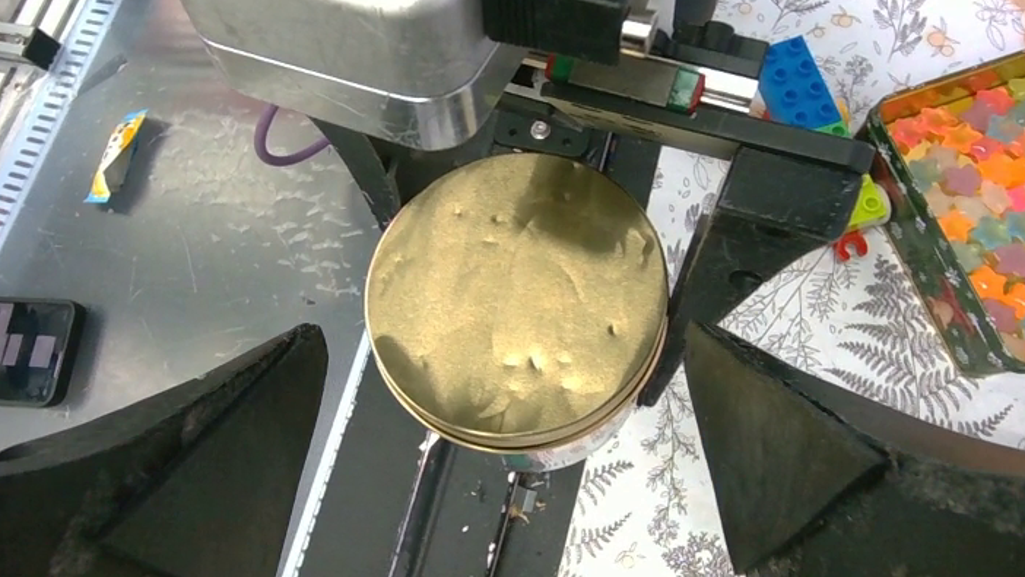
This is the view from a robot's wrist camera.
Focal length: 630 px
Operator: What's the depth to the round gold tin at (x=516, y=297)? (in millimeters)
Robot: 167 mm
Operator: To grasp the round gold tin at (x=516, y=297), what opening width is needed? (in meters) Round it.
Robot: 0.08 m
